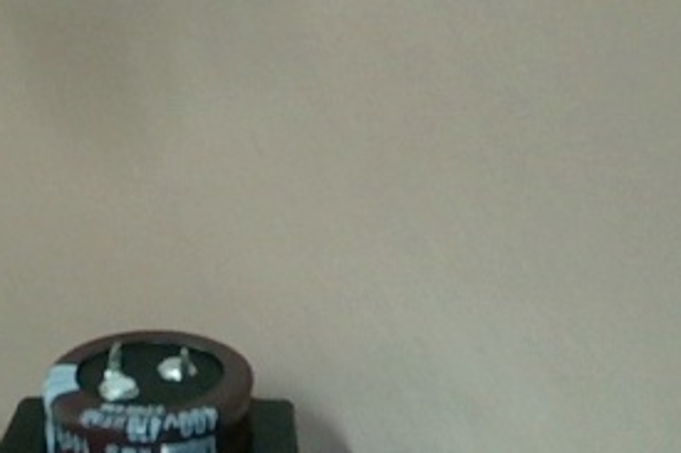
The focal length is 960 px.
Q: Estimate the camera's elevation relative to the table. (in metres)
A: 0.299 metres.
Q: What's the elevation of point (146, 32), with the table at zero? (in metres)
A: 0.000 metres.
